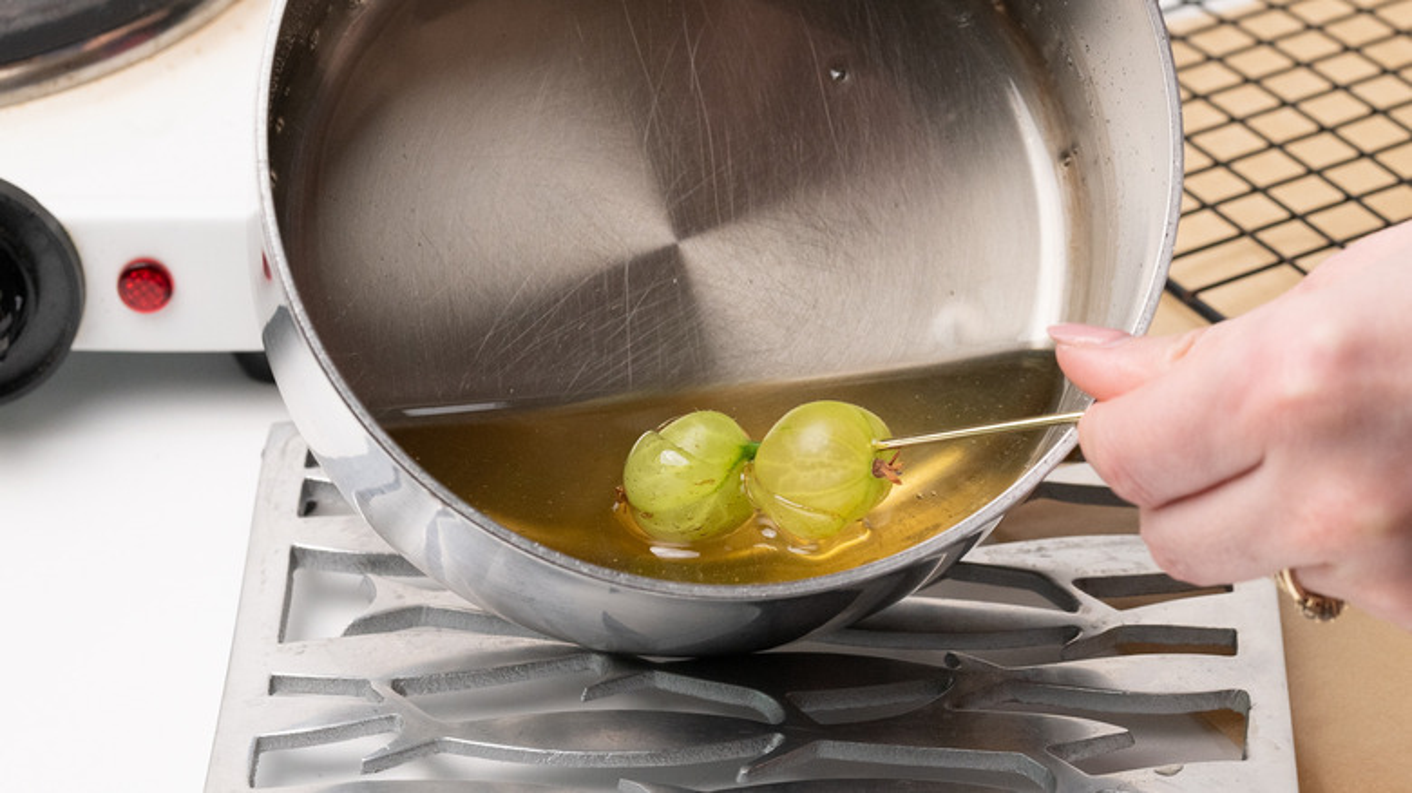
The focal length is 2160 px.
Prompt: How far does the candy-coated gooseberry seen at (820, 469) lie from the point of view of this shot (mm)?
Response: Depth: 325 mm.

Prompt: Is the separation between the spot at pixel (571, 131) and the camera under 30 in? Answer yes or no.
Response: Yes

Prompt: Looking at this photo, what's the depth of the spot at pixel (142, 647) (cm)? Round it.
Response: Maybe 38 cm.

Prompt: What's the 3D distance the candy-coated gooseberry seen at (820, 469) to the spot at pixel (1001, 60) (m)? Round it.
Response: Estimated: 0.09 m.

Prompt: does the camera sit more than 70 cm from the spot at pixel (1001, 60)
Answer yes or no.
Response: No

